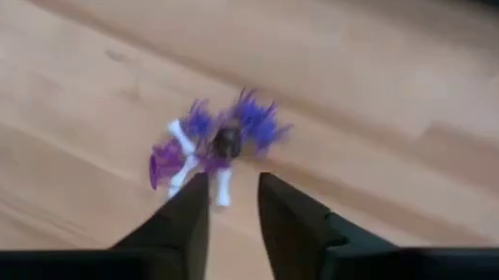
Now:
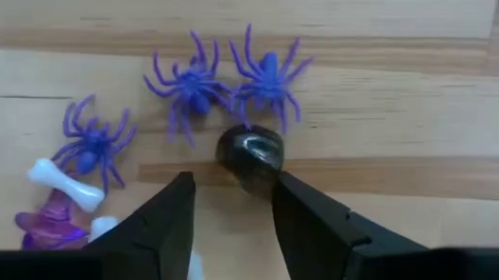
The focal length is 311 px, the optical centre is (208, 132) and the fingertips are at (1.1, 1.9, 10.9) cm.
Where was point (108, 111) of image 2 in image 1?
[213, 109]
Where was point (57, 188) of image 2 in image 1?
[177, 138]
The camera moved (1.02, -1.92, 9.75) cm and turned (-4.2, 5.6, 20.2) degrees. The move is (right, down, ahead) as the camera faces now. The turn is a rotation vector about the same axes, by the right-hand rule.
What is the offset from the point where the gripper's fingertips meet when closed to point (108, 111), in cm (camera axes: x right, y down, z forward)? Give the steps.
In image 1: (213, 109)
Lens distortion: small
Without the rotation = (213, 109) rotated by (4.2, -5.6, -20.2) degrees = (171, 91)
Disparity in x = 171 - 108 = 63 px
Pixels from centre = 171 - 208 = -37 px
Depth = (focal length · move right - pixels from centre · move ahead) / disparity = (311 · 1.02 - (-37) · 9.75) / 63 = (317.22 - (-360.75)) / 63 = 677.97 / 63 = 10.8 cm
Right of the camera = (x - centre x) · depth / focal length = (108 - 208) · 10.8 / 311 = -3.5 cm
Down from the camera = (y - centre y) · depth / focal length = (111 - 132) · 10.8 / 311 = -0.7 cm
From the fingertips = (right, down, depth) - fingertips = (-3.5, -0.7, 10.8) - (1.1, 1.9, 10.9) = (-4.6, -2.6, -0.1) cm
Between the fingers? no
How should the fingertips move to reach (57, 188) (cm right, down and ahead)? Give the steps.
In image 1: (177, 138)
Lens distortion: small
Without the rotation = (177, 138) rotated by (4.2, -5.6, -20.2) degrees = (147, 131)
Disparity in x = 147 - 57 = 90 px
Pixels from centre = 147 - 208 = -61 px
Depth = (focal length · move right - pixels from centre · move ahead) / disparity = (311 · 1.02 - (-61) · 9.75) / 90 = (317.22 - (-594.75)) / 90 = 911.97 / 90 = 10.1 cm
Right of the camera = (x - centre x) · depth / focal length = (57 - 208) · 10.1 / 311 = -4.9 cm
Down from the camera = (y - centre y) · depth / focal length = (188 - 132) · 10.1 / 311 = 1.8 cm
From the fingertips = (right, down, depth) - fingertips = (-4.9, 1.8, 10.1) - (1.1, 1.9, 10.9) = (-6.0, -0.1, -0.8) cm
Between the fingers? no
